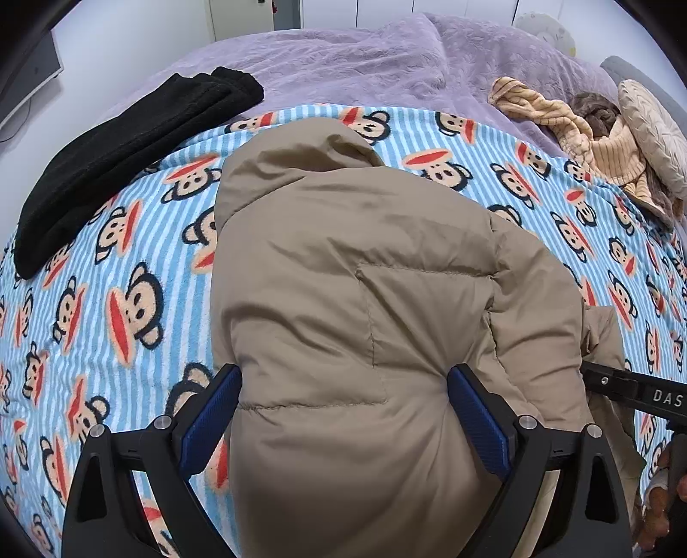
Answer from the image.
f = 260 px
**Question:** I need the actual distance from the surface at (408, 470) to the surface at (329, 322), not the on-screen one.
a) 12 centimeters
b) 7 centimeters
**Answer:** b

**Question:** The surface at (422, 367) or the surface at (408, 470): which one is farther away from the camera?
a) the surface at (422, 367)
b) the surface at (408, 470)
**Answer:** a

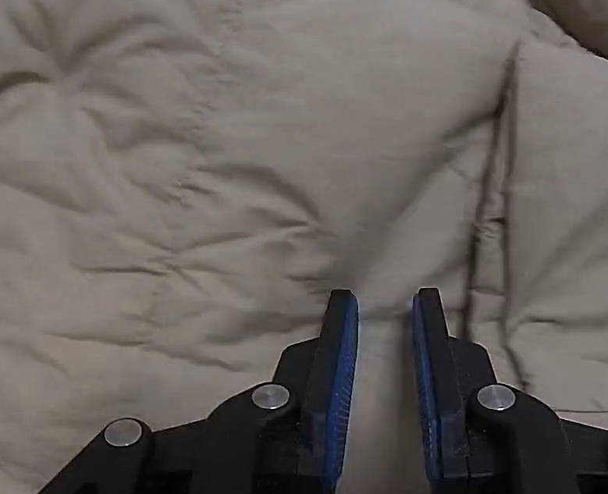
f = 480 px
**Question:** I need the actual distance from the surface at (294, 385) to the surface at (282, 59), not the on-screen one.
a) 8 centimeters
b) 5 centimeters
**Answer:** a

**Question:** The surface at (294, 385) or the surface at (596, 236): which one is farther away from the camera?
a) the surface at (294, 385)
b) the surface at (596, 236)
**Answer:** b

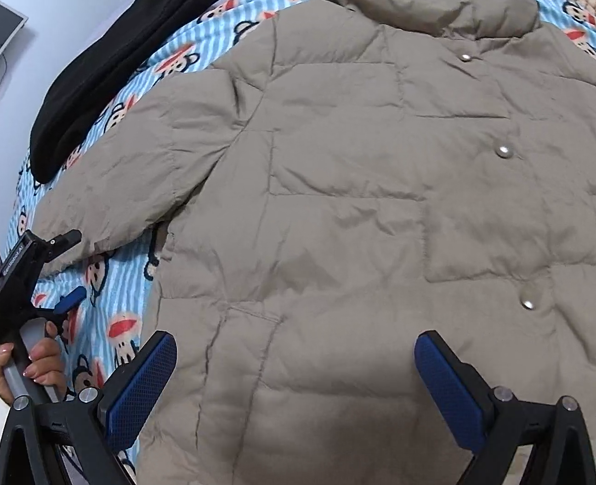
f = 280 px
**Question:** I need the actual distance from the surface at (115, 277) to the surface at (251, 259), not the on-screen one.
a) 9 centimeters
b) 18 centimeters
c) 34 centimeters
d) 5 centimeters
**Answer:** b

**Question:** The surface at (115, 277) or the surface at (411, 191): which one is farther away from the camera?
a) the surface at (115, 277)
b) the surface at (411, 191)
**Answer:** a

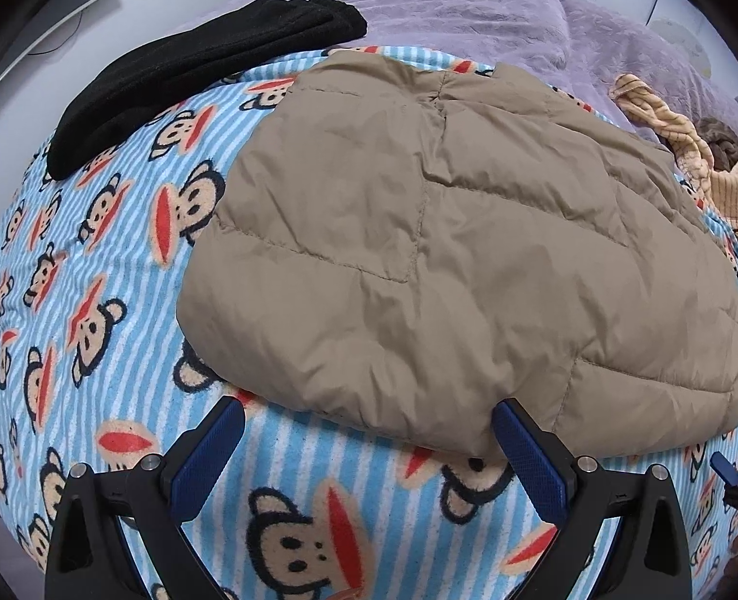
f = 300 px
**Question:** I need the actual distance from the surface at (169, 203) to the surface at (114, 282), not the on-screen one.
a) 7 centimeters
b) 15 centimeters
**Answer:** a

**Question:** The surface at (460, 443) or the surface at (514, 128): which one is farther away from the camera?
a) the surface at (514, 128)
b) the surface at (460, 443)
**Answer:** a

